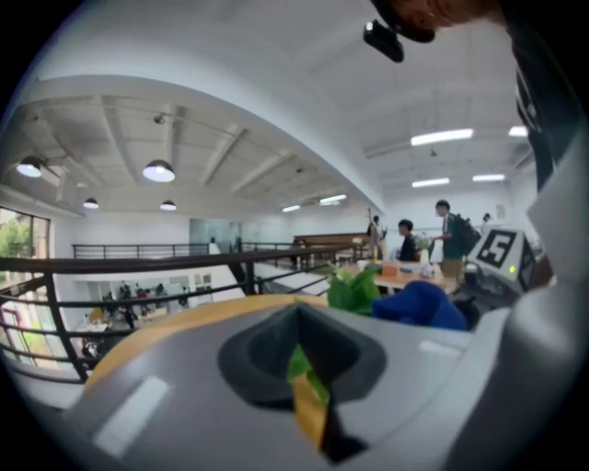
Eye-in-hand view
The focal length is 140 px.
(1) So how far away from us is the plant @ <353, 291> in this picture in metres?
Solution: 0.25
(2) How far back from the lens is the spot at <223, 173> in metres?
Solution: 4.10
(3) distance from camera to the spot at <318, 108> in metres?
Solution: 1.69
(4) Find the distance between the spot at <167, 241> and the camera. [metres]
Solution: 3.68
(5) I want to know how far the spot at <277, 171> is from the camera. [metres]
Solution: 3.86
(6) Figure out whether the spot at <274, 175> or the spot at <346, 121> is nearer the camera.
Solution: spot at <346, 121>
